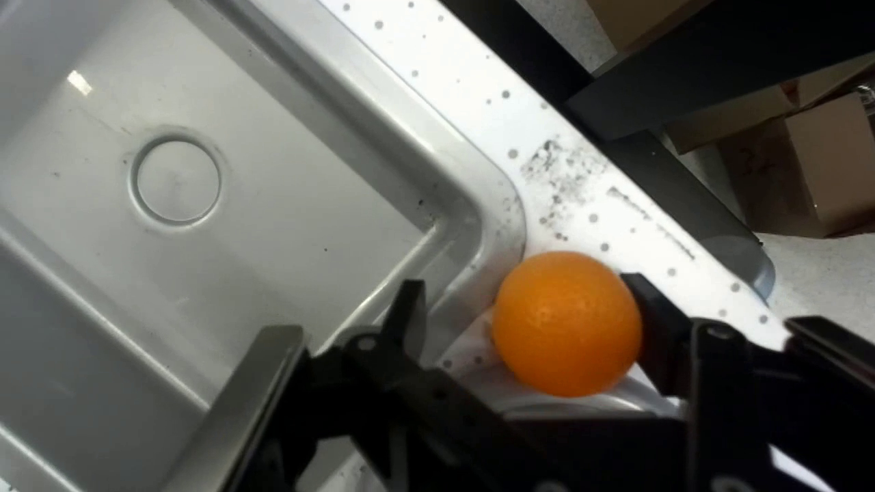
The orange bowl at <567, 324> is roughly 0.04 meters across.
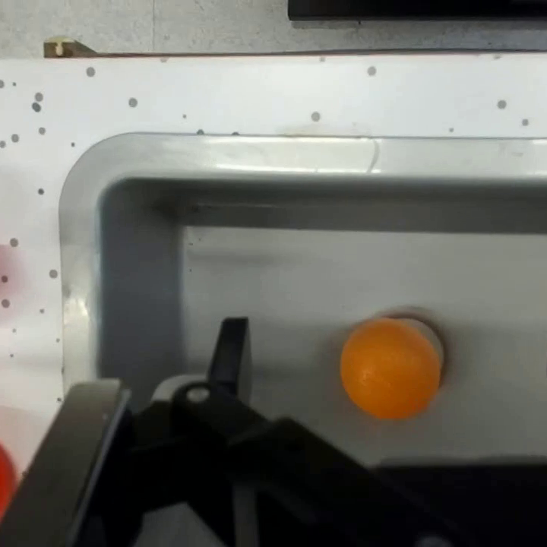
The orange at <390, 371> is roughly 0.04 meters across.
